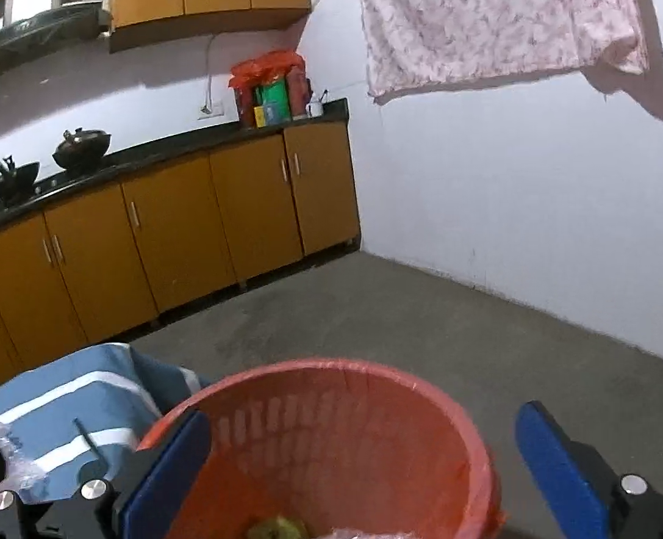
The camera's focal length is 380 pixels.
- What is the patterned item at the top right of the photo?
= It is a pink and white patterned cloth hanging against the wall.
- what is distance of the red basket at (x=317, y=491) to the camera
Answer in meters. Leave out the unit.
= 0.39
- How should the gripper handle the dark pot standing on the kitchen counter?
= It should grasp the pot firmly and keep it level so that the lid does not slide off.
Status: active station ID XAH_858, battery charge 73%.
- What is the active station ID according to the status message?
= XAH_858
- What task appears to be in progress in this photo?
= Placing items into or removing them from a basket.
